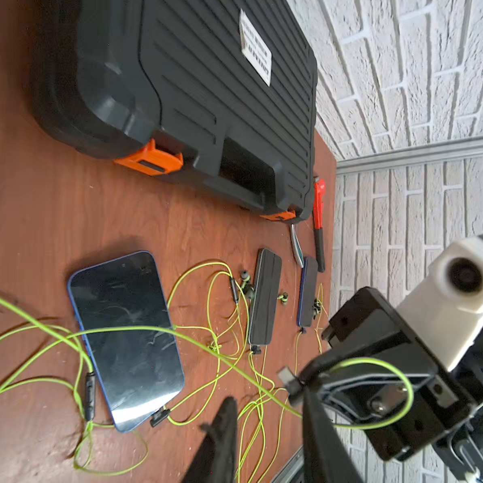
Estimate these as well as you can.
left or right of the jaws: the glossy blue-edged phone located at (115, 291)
left
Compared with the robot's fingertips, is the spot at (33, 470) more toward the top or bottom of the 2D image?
bottom
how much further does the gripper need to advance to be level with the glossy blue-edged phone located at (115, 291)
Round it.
13 centimetres
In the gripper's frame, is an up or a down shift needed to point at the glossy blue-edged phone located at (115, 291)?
down
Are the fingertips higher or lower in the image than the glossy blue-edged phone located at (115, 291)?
lower
